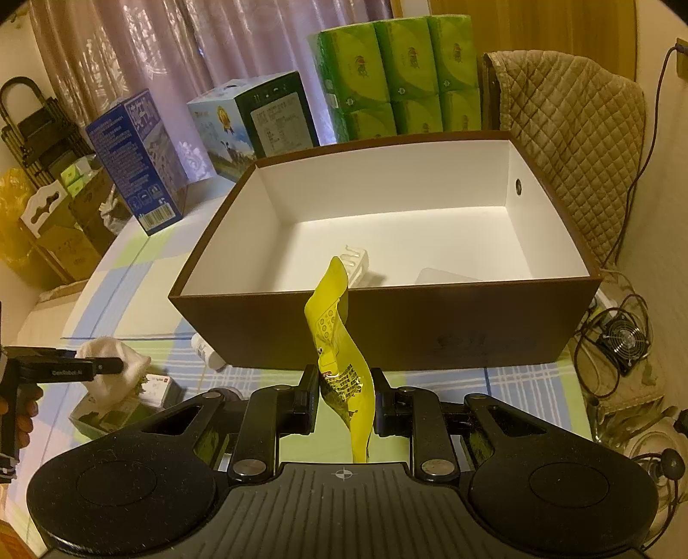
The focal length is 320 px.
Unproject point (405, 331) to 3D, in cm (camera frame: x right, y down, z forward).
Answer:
(4.6, 2.5, 23.6)

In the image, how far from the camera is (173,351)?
14.56 inches

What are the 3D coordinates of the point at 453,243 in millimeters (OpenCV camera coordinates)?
(137, -68, 382)

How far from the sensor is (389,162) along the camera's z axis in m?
0.38

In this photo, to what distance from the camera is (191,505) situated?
43 mm

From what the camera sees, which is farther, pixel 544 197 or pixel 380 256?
pixel 380 256

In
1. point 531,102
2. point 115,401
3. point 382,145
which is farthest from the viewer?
point 531,102

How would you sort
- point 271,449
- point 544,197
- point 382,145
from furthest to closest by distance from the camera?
1. point 382,145
2. point 544,197
3. point 271,449

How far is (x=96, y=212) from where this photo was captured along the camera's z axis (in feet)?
3.31

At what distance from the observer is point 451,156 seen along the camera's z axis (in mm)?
359

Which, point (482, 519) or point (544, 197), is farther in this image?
point (544, 197)

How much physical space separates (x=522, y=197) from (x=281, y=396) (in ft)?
1.17

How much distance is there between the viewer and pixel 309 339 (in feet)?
0.86

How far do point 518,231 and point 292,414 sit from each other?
1.222 feet

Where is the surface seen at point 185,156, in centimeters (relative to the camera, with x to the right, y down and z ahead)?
(-85.2, -76.5, 146.9)

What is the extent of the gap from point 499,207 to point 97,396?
56.2cm

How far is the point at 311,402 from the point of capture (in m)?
0.10

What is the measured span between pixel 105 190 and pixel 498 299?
151.9 centimetres

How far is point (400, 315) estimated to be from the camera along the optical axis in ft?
0.72

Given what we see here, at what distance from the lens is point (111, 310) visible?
46.1 cm

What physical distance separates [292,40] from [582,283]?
148.6 cm

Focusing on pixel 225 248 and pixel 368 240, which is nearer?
pixel 225 248

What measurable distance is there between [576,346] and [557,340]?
461 millimetres
